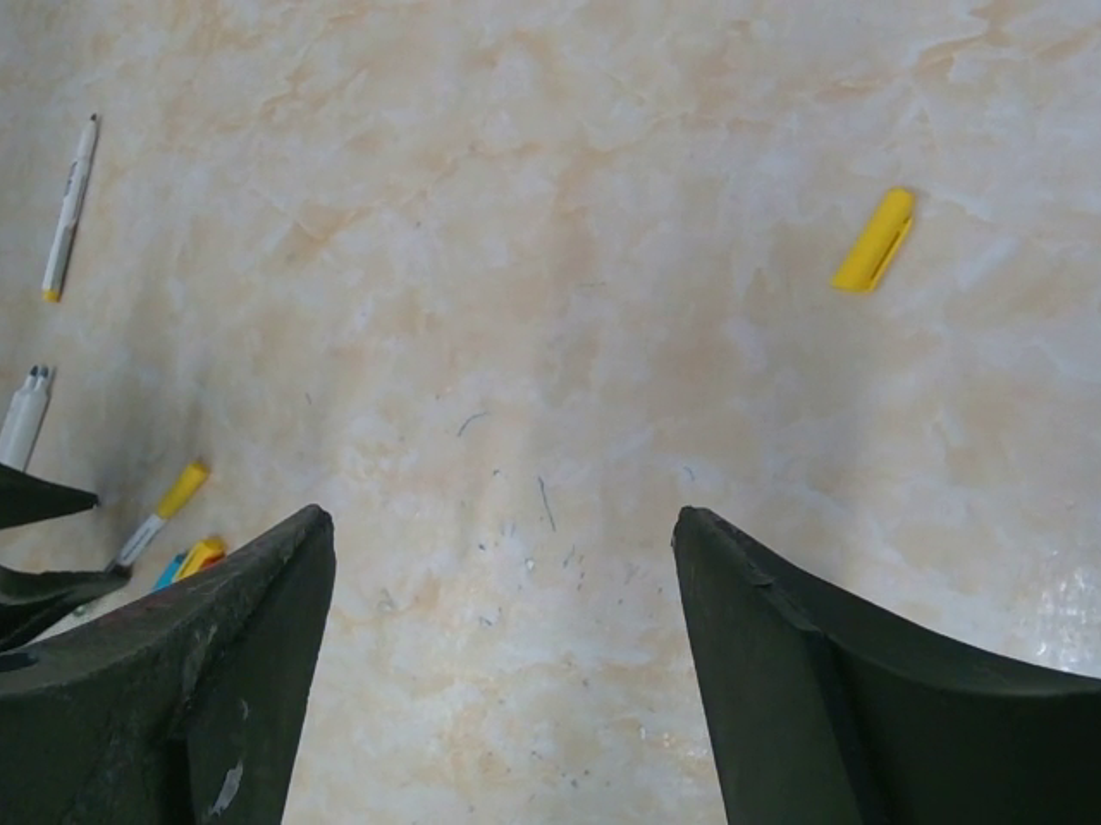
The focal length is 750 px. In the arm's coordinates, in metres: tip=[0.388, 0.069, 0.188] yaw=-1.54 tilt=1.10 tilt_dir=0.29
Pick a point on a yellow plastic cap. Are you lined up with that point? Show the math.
Yellow plastic cap: at (855, 279)
Where the gripper would land if lowered vertically: (706, 531)
Offset right in the image ≈ 0.063 m
Offset up in the image ≈ 0.093 m
Image right, in the arm's axes = (cos(yaw), sin(yaw)) = (cos(-1.54), sin(-1.54)) = (0.031, -1.000)
Image up, in the arm's axes = (-sin(yaw), cos(yaw)) = (1.000, 0.031)
Move = offset right × image right + offset up × image up = 0.063 × (0.031, -1.000) + 0.093 × (1.000, 0.031) = (0.095, -0.060) m
New position = tip + move = (0.388, 0.069) + (0.095, -0.060) = (0.483, 0.009) m
Length of the move = √(0.095² + (-0.060)²) = 0.112 m
Lined up (within 0.02 m)? 0.112 ≥ 0.02, so no
